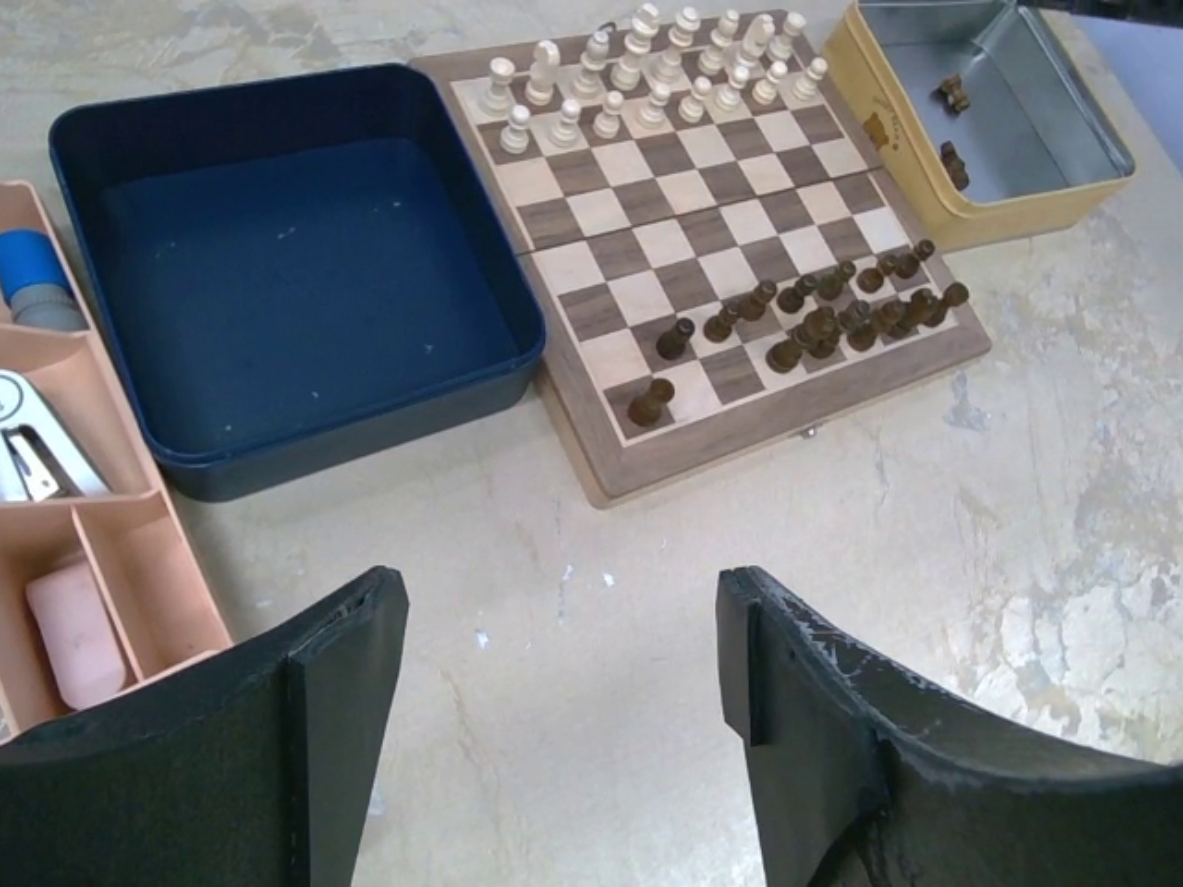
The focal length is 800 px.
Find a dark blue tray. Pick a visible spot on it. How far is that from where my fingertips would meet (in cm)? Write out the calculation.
Where the fingertips would meet: at (571, 585), depth ≈ 14.8 cm
Dark blue tray: at (315, 300), depth ≈ 41.8 cm
Forward = object depth − fingertip depth = 41.8 − 14.8 = 27.0 cm
Right of the fingertips ≈ -14.9 cm
Down from the fingertips ≈ -10.5 cm
Distance = √(forward² + right² + down²) = √(27.0² + (-14.9)² + (-10.5)²) = 32.6 cm
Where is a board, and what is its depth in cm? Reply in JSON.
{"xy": [684, 211], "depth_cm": 47.7}
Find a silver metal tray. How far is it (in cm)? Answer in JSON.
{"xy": [1034, 137], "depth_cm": 63.2}
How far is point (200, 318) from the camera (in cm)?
39.9
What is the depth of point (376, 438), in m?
0.381
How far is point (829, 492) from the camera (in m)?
0.468
